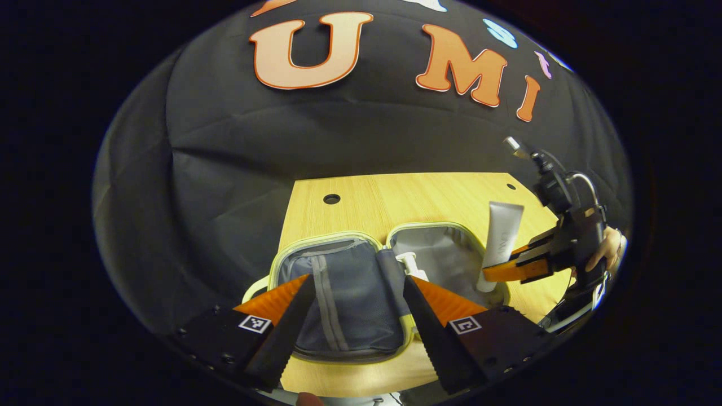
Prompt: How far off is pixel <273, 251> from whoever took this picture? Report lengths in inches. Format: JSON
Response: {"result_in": 29.7}

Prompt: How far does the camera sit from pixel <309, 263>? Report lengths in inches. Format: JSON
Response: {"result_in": 14.2}

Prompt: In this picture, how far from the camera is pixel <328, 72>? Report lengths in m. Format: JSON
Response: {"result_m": 0.328}

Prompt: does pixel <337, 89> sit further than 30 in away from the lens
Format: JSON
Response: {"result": false}

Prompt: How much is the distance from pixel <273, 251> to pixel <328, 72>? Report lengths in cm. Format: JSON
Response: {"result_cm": 82.5}

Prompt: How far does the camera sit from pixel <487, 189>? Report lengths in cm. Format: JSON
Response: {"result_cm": 69.2}

